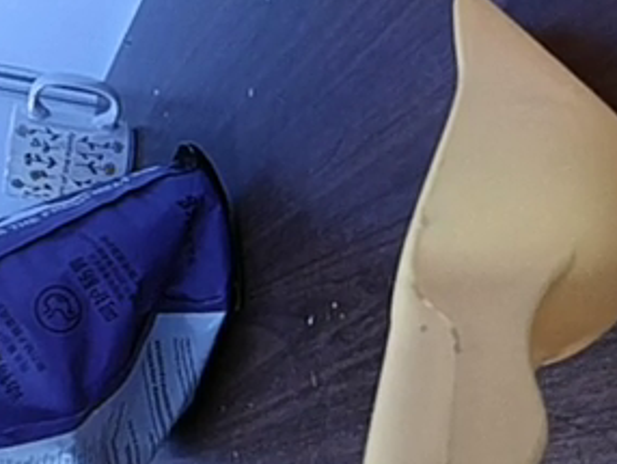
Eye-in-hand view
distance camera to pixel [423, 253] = 11.2 centimetres
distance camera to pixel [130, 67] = 76.6 centimetres
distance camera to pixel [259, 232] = 36.5 centimetres
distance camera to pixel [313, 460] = 29.3 centimetres
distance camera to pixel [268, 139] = 36.8 centimetres
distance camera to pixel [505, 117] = 12.4 centimetres
